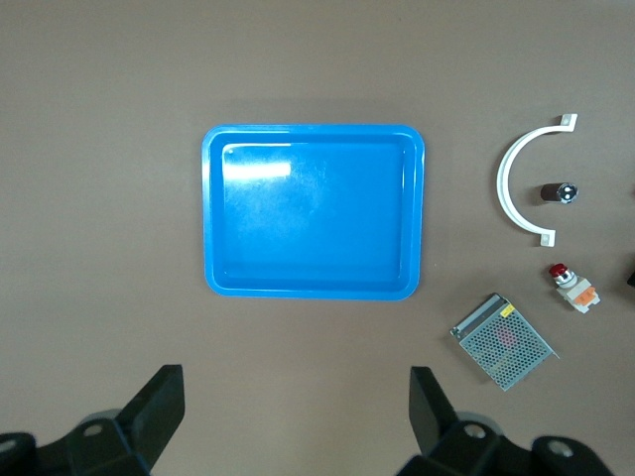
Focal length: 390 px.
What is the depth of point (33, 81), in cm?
60.5
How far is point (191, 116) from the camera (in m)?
0.60
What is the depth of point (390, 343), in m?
0.64
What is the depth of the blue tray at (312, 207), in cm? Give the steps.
Physical span ≈ 33.2 cm
Edges: (203, 212), (421, 212)
Span in the image = 421 − 203 = 218 px
Distance = focal length × physical span ÷ span in the image = 390 × 33.2 ÷ 218 = 59.4 cm
